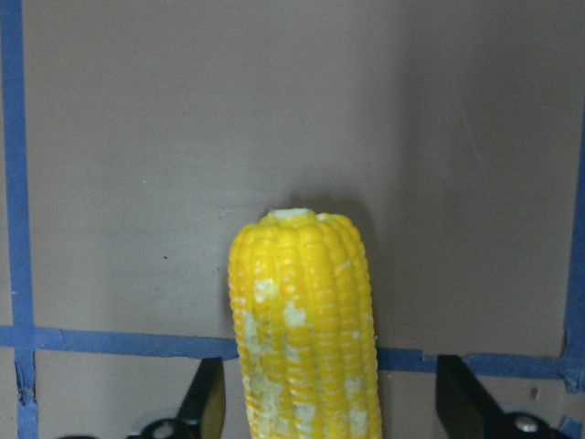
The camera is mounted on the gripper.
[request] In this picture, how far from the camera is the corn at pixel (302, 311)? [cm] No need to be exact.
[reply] Somewhere near 13 cm.
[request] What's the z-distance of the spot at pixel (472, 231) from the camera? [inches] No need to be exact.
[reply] 7 in from the camera.
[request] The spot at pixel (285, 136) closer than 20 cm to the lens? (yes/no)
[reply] yes
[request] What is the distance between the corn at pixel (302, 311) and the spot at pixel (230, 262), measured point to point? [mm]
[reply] Approximately 31 mm.
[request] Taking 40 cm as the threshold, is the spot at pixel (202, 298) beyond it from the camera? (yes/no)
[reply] no
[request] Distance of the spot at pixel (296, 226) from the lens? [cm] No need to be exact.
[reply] Looks like 14 cm.
